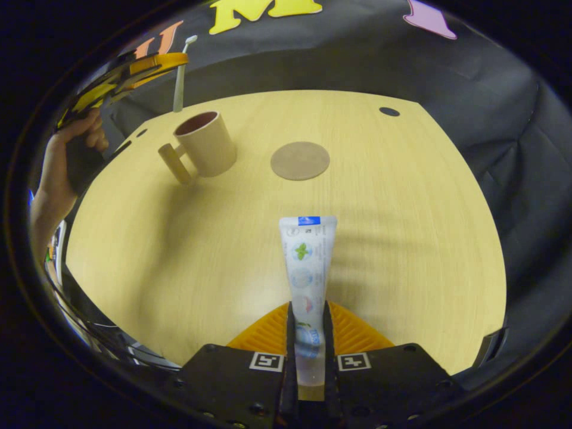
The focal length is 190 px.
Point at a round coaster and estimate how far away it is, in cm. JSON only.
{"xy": [300, 161], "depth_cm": 29.3}
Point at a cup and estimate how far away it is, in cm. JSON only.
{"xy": [201, 134], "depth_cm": 21.1}
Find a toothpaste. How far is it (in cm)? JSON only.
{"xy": [307, 231], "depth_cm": 12.0}
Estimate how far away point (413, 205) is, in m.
0.246
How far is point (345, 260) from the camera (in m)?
0.213
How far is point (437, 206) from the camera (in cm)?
24.3
